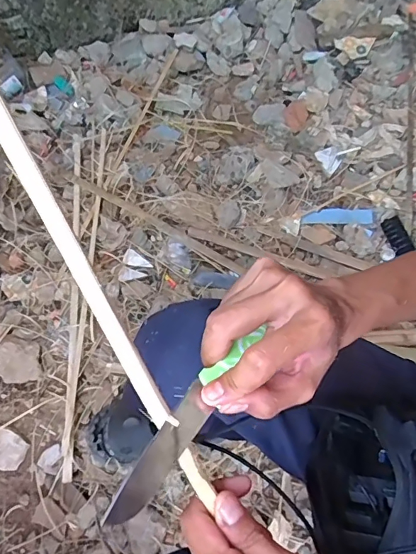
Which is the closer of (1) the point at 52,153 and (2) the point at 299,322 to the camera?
(2) the point at 299,322

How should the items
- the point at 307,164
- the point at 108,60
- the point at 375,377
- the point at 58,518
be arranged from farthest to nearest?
1. the point at 108,60
2. the point at 307,164
3. the point at 58,518
4. the point at 375,377

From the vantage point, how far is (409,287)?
1.323 ft

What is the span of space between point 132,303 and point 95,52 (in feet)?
2.845

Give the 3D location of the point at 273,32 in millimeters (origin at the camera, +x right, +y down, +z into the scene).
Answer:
(217, -812, 1498)

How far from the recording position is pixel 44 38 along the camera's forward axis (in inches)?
54.17

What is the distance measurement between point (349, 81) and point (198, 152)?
0.546m

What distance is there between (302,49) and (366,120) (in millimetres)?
347

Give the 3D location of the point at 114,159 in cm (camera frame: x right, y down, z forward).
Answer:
(-25.5, -32.0, 122.9)

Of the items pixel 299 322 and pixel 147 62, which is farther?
pixel 147 62

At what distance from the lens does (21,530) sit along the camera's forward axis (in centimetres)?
88.9

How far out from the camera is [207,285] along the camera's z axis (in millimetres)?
1077

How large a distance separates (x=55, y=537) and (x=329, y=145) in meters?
1.172

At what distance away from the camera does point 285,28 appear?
1.504 metres

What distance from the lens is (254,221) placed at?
3.918 feet

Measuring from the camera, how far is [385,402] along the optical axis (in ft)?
1.611

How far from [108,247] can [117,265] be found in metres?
0.051

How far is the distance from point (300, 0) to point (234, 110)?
0.544m

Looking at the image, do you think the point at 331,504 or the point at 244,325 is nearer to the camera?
the point at 244,325

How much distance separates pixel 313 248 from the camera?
3.703 ft

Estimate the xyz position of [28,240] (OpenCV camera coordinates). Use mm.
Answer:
(-448, -91, 1127)

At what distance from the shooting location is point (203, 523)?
261mm

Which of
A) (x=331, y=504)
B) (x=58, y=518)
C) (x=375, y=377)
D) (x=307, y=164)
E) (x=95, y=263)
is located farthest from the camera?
(x=307, y=164)
